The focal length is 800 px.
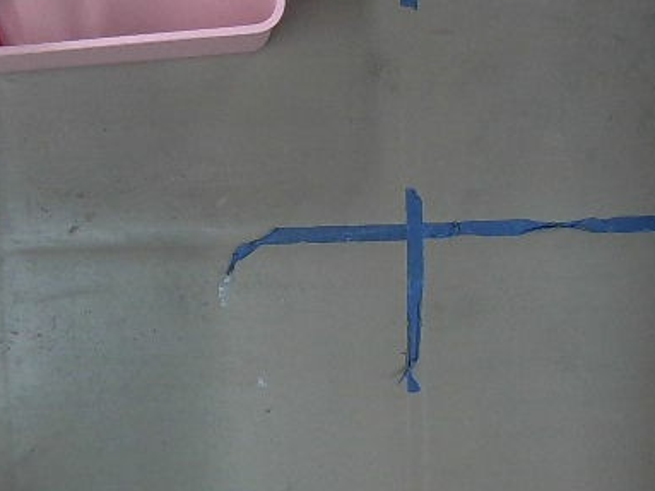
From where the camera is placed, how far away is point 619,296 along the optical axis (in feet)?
1.649

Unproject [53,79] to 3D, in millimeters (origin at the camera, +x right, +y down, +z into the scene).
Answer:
(-161, -98, 476)

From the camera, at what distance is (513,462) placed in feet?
1.664

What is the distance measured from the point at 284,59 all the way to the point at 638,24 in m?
0.218

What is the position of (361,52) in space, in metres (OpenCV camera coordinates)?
(0.021, -0.116, 0.483)

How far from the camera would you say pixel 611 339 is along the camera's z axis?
50.4 centimetres

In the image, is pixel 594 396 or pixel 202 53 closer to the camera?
pixel 202 53

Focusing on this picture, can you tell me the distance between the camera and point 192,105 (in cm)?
48.1

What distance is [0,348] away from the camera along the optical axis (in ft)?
1.598

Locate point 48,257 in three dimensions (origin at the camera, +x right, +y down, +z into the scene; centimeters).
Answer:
(-16.8, 0.7, 48.4)

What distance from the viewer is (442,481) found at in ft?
1.660

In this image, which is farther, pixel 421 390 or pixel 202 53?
pixel 421 390

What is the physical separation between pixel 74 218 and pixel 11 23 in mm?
118

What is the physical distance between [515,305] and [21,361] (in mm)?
308

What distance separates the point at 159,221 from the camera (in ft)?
1.592

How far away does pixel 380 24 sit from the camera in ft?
1.583

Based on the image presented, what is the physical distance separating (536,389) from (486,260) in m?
0.089

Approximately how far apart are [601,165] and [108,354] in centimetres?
32.7

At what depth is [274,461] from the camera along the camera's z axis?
50.0cm

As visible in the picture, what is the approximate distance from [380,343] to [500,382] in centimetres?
8.1
